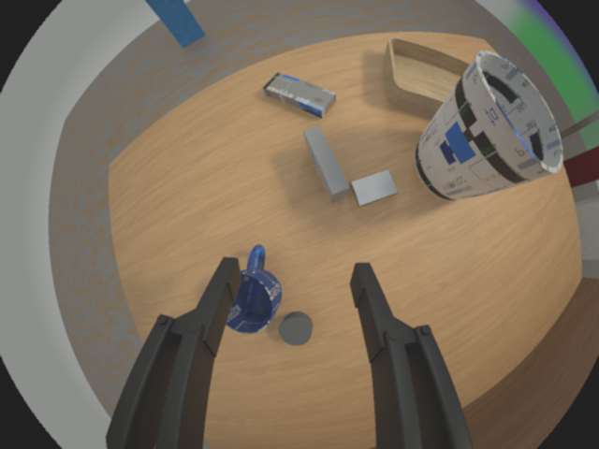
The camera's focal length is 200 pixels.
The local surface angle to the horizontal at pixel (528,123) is 90°.
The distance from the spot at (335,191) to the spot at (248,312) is 19.7 centimetres.
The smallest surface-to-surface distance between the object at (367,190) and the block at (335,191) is 1.2 centimetres.
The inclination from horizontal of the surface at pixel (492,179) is 89°.
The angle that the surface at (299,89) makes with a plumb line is 90°.
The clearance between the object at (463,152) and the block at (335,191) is 11.0 centimetres.
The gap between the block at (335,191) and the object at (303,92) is 4.6 centimetres.
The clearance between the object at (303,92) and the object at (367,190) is 10.9 centimetres.
